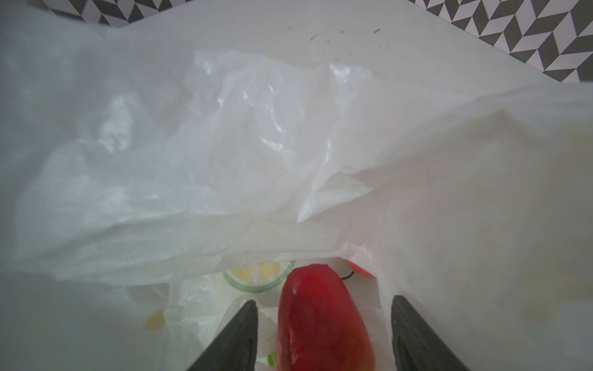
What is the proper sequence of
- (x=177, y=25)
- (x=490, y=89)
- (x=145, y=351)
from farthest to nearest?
1. (x=177, y=25)
2. (x=490, y=89)
3. (x=145, y=351)

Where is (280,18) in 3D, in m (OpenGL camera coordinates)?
(-0.048, 0.253, -0.325)

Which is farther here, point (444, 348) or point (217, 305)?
point (217, 305)

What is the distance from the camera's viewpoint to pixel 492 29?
0.287 meters

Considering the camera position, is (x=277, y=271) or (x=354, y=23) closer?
(x=277, y=271)

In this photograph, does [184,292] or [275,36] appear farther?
[275,36]

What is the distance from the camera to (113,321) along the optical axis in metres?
0.146

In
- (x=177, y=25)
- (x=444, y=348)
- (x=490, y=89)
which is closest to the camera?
(x=444, y=348)

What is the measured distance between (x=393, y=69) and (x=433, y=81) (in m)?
0.052

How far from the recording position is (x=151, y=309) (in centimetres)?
14.7

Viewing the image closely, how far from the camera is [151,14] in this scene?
0.346m

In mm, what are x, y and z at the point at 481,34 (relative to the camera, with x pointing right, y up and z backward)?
(244, 212, -298)

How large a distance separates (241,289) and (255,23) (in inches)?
13.89

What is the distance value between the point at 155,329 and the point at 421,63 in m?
0.384

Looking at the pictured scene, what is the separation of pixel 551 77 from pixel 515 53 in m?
0.051

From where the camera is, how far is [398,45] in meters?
0.296

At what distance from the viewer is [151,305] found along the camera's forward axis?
0.147 meters

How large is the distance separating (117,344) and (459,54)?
1.514ft

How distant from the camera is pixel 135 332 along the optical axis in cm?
14.4

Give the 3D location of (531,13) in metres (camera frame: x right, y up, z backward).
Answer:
(0.268, 0.204, -0.252)

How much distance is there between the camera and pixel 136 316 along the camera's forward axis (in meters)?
0.146

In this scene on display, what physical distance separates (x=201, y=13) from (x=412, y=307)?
0.456m

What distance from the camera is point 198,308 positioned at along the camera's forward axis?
0.147m
